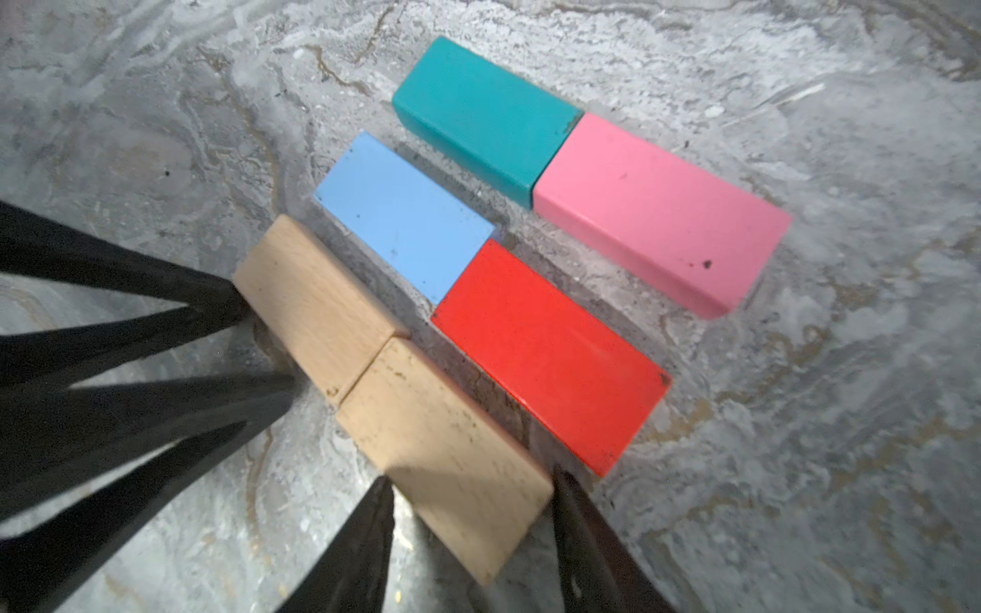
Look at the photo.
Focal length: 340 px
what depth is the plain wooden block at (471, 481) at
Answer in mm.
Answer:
About 100 mm.
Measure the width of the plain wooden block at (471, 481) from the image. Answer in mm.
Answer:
About 33 mm.
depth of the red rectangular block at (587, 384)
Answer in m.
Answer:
About 0.087 m.
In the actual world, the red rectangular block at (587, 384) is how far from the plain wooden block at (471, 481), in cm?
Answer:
About 4.4 cm.
